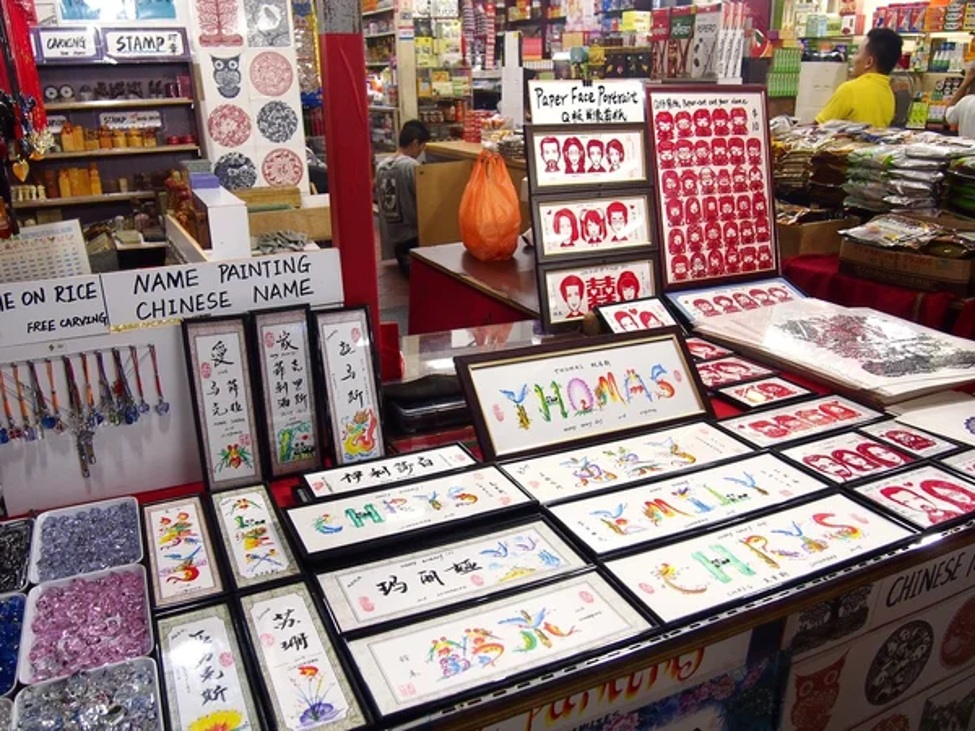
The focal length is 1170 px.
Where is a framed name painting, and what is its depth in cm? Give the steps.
Location: (579, 390)
Endpoints: (472, 406), (699, 377)
Apparent span = sqrt((699 - 472)^2 + (406 - 377)^2) = 229 px
True span: about 44.4 cm
Distance = focal length * true span / apparent span = 1170 * 44.4 / 229 = 226.8 cm
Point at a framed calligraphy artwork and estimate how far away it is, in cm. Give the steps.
Location: (756, 556)
Endpoints: (629, 588), (899, 523)
Apparent span = sqrt((899 - 629)^2 + (588 - 523)^2) = 278 px
True span: about 45.6 cm
Distance = focal length * true span / apparent span = 1170 * 45.6 / 278 = 191.9 cm
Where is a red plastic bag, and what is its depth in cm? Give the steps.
Location: (489, 210)
Endpoints: (489, 151), (491, 260)
Apparent span = sqrt((491 - 489)^2 + (260 - 151)^2) = 109 px
True span: about 32.7 cm
Distance = focal length * true span / apparent span = 1170 * 32.7 / 109 = 351.0 cm
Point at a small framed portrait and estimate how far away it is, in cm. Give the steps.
Location: (590, 224)
Endpoints: (533, 229), (652, 220)
Apparent span = sqrt((652 - 533)^2 + (229 - 220)^2) = 119 px
True span: about 29.2 cm
Distance = focal length * true span / apparent span = 1170 * 29.2 / 119 = 287.1 cm
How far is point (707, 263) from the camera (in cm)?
302.4
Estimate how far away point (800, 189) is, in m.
3.645
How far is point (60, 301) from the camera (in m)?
2.010
